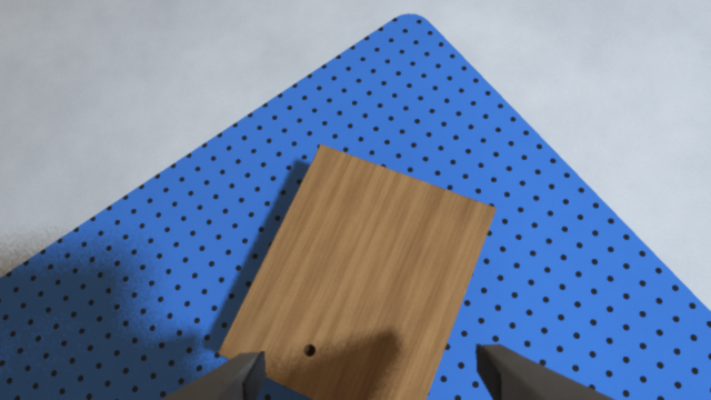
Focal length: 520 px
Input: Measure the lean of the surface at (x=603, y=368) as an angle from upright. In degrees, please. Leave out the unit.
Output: 90
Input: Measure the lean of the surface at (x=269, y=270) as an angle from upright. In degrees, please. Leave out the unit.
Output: 90
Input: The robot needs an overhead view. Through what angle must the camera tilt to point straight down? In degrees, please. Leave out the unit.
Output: 20
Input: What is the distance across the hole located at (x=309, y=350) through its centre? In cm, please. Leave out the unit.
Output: 0.4
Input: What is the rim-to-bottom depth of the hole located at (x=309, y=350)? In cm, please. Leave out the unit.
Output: 0.9
